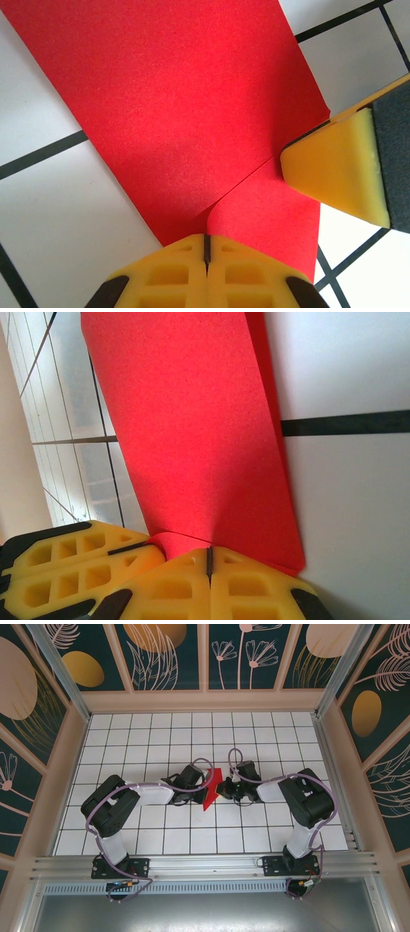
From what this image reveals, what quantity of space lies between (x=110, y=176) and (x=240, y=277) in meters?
0.055

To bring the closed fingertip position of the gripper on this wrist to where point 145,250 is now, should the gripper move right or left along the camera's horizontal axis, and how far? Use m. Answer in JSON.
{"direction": "left", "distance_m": 0.022}

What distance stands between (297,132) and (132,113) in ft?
0.231

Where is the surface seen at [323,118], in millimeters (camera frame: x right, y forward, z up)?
(55, 116, 17)

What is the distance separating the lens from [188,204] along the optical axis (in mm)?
95

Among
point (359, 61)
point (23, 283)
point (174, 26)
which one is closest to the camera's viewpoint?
point (23, 283)

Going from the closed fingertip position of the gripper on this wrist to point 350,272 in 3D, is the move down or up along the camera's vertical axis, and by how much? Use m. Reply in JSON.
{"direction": "down", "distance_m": 0.018}

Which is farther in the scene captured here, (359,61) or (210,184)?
(359,61)

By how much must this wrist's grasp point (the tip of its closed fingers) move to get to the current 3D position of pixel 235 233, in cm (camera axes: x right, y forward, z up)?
(1.1, 0.5, 0.4)

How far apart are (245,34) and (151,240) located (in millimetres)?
92

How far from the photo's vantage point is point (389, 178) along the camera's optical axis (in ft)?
0.227

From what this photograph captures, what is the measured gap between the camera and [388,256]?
121mm

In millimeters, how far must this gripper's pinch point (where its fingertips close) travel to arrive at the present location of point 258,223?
23

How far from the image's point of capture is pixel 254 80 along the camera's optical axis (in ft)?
0.354

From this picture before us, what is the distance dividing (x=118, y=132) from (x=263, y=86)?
0.063 metres

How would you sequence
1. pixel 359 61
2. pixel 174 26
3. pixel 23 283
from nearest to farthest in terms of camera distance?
pixel 23 283 → pixel 174 26 → pixel 359 61

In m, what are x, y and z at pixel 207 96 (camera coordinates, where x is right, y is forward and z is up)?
(0.002, 0.102, 0.024)

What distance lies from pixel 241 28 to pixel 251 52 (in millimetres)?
11

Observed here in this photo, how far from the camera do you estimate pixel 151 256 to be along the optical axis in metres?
0.074

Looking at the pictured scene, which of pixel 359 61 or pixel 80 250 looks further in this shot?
pixel 359 61

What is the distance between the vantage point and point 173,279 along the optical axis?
0.073 metres

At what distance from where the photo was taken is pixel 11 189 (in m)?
0.081

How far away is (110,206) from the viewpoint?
8.9 centimetres

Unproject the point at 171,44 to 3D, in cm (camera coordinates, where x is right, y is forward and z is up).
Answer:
(-1.3, 9.9, 4.4)

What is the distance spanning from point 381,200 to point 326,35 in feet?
0.288

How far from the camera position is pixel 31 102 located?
3.33 inches
